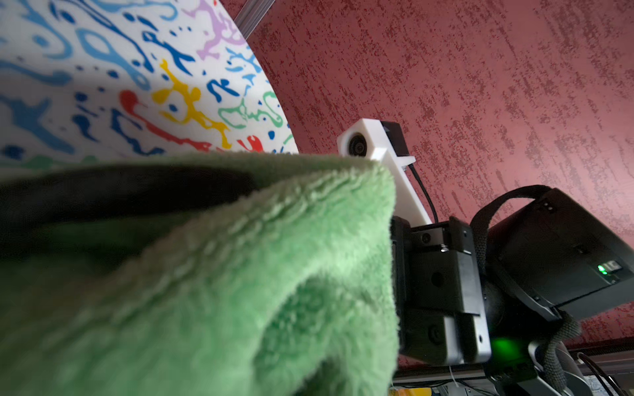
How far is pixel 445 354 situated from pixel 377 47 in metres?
0.534

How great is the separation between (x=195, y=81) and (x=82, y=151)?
0.050m

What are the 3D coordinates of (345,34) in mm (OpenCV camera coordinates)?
(69, -337, 492)

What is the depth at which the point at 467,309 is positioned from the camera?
0.332ft

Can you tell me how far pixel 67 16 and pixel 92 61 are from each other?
0.014 m

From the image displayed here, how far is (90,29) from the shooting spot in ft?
0.236

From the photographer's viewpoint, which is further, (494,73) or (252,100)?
(494,73)

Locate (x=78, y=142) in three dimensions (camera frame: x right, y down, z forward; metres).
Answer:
(-0.068, -0.015, 0.064)

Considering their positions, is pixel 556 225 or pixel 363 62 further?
pixel 363 62

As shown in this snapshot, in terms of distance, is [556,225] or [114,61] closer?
[114,61]

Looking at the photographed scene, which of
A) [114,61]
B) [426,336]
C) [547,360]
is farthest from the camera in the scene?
[547,360]

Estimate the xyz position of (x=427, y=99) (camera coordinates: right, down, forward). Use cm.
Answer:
(24.0, -19.2, 47.0)

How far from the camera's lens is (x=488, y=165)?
18.18 inches

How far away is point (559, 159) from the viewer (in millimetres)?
416

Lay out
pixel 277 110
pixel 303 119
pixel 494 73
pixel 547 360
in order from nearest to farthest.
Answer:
1. pixel 277 110
2. pixel 547 360
3. pixel 494 73
4. pixel 303 119

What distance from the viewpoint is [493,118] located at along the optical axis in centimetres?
43.7

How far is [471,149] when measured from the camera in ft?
1.525

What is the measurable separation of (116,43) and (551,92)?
599 millimetres

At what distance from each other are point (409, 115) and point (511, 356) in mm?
434

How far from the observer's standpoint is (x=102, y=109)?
0.229ft

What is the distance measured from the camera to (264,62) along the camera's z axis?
58.2 cm

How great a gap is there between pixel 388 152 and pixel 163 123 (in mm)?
132

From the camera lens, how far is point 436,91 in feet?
1.508
